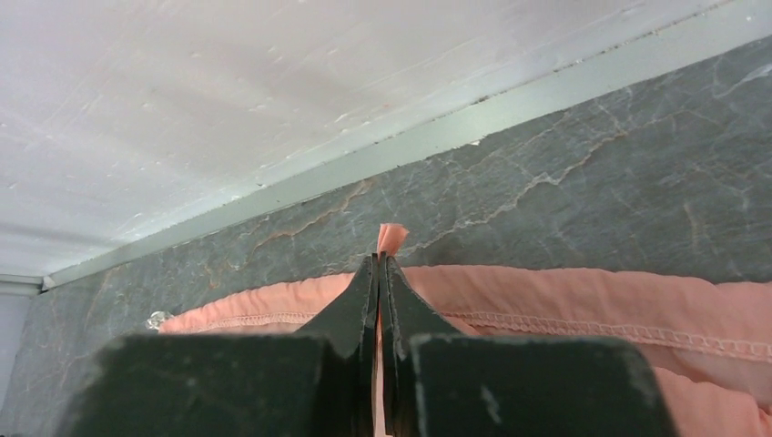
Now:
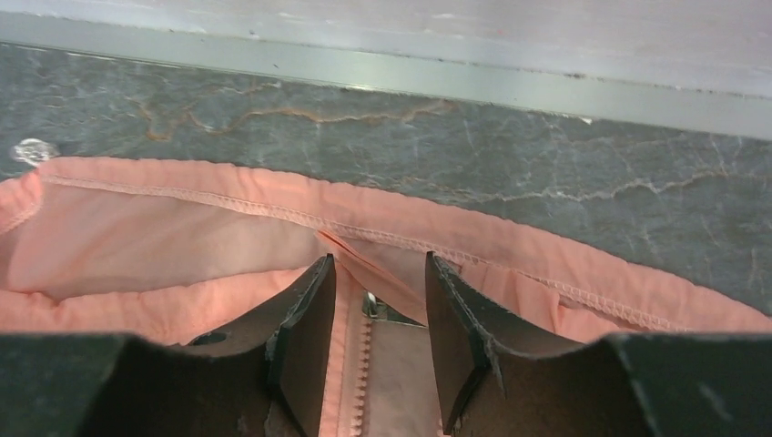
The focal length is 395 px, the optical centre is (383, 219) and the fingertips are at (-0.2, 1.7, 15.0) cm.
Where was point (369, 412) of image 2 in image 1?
out of view
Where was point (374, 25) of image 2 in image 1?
[311, 145]
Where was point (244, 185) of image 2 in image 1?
[254, 303]
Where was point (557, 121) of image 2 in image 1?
[451, 156]
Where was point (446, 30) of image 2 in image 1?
[353, 124]
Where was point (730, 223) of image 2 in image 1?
[647, 184]
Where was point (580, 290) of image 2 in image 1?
[503, 315]
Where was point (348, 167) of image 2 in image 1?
[314, 263]
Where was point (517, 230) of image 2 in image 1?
[430, 273]
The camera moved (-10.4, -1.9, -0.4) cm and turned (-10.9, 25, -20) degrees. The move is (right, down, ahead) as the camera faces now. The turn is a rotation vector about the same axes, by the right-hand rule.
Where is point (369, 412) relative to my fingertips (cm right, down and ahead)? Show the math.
Same point in image 1: out of view, so can't triangulate
Depth by eye ≈ 15.2 cm
Right of the camera = (x − centre x) × depth ÷ focal length = (369 − 383) × 15.2 ÷ 395 = -0.5 cm
Down from the camera = (y − centre y) × depth ÷ focal length = (412 − 219) × 15.2 ÷ 395 = 7.4 cm
Offset = (right, down, depth) − fingertips = (-0.5, 7.4, 15.2) − (-0.2, 1.7, 15.0) = (-0.3, 5.7, 0.2) cm
Between the fingers? no
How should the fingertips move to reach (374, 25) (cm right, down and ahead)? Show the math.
Same point in image 1: (311, 145)
Lens distortion: small
Without the rotation = (311, 145) rotated by (10.9, -25, 20) degrees = (151, -21)
Disparity in x = 151 − 374 = -223 px
Pixels from centre = 151 − 383 = -232 px
Depth = (focal length × move right − pixels from centre × move ahead) ÷ disparity = (395 × (-10.4) − (-232) × (-0.4)) ÷ (-223) = (-4108 − 92.8) ÷ (-223) = -4200.8 ÷ (-223) = 18.8 cm
Right of the camera = (x − centre x) × depth ÷ focal length = (374 − 383) × 18.8 ÷ 395 = -0.4 cm
Down from the camera = (y − centre y) × depth ÷ focal length = (25 − 219) × 18.8 ÷ 395 = -9.2 cm
Offset = (right, down, depth) − fingertips = (-0.4, -9.2, 18.8) − (-0.2, 1.7, 15.0) = (-0.2, -10.9, 3.8) cm
Between the fingers? no
